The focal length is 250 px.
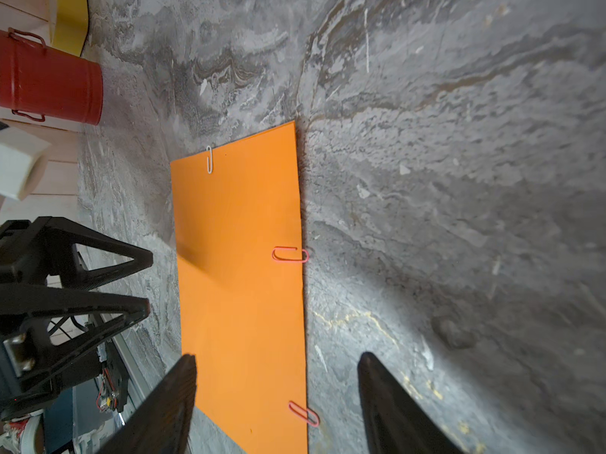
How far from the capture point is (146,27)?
0.844ft

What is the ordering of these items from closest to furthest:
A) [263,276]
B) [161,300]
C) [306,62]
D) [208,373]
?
1. [306,62]
2. [263,276]
3. [208,373]
4. [161,300]

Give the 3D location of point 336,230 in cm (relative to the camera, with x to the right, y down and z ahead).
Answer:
(1.7, 0.2, 13.4)

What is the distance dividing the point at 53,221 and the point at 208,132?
13.6 centimetres

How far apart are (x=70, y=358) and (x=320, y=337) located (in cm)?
16.2

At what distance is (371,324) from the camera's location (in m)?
0.126

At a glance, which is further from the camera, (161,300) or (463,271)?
(161,300)

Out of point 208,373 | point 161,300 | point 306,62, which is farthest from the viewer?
point 161,300

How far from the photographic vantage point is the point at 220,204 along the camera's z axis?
0.193 meters

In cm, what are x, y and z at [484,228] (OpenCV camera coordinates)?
(6.5, 0.1, 9.8)

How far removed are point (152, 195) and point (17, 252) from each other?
139 mm

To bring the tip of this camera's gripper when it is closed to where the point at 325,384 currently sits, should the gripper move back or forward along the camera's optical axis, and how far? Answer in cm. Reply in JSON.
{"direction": "forward", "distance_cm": 4.8}

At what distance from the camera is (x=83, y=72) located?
0.348 m

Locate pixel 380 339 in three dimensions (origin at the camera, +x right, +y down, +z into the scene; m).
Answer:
(0.035, 0.049, 0.124)

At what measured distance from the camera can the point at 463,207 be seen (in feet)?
0.332

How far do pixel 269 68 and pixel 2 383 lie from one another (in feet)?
0.785

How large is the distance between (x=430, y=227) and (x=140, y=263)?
0.737ft

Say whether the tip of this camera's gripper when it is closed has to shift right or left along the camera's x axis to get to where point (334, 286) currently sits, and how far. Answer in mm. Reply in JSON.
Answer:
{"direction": "right", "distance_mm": 25}

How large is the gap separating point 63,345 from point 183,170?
0.486ft

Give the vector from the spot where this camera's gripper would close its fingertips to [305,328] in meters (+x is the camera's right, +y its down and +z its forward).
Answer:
(0.009, 0.006, 0.055)

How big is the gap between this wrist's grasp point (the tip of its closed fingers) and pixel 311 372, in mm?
63

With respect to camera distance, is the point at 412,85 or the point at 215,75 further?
the point at 215,75

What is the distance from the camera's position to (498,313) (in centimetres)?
9.7

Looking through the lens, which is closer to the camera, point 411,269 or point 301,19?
point 411,269

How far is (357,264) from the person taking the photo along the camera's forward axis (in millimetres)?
128

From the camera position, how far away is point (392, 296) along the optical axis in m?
0.119

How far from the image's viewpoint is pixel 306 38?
0.137 meters
